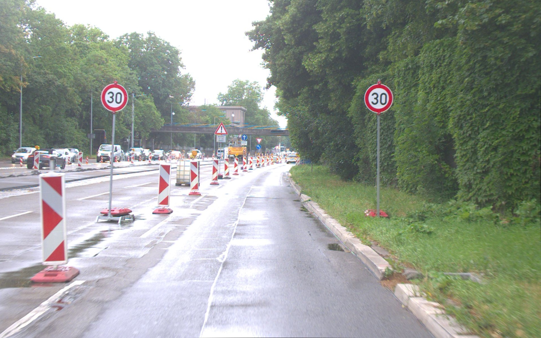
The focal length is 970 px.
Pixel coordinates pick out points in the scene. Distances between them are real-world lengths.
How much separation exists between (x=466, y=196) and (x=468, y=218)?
476cm

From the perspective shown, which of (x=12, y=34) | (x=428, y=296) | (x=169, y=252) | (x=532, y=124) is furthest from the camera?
(x=12, y=34)

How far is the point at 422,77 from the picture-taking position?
3014cm

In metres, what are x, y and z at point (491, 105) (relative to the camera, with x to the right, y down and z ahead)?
(4.75, -1.28, 20.57)

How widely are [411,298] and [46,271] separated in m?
4.40

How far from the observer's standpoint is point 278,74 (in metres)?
46.0

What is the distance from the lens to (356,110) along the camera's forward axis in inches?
1452

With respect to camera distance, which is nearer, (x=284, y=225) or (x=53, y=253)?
(x=53, y=253)

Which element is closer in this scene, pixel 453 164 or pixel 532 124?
pixel 532 124

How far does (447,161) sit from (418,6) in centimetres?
961

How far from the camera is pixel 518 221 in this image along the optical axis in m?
17.8

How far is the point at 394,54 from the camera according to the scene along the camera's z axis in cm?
3648

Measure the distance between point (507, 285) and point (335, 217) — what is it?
41.6 ft

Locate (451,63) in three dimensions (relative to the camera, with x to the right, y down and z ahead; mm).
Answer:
(4815, -2686, 25477)

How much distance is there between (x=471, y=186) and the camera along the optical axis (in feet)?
70.8

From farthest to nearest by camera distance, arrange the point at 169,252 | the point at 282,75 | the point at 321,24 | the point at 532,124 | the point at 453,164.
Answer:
the point at 282,75
the point at 321,24
the point at 453,164
the point at 532,124
the point at 169,252

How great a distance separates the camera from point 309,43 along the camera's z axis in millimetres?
42030

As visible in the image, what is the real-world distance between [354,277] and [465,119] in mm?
10147

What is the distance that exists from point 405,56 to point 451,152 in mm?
8422

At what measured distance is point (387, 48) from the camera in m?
37.1

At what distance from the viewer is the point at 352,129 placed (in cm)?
4446

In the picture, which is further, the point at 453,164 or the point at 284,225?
the point at 453,164

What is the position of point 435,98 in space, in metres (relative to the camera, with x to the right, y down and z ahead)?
(4.51, -1.81, 26.14)
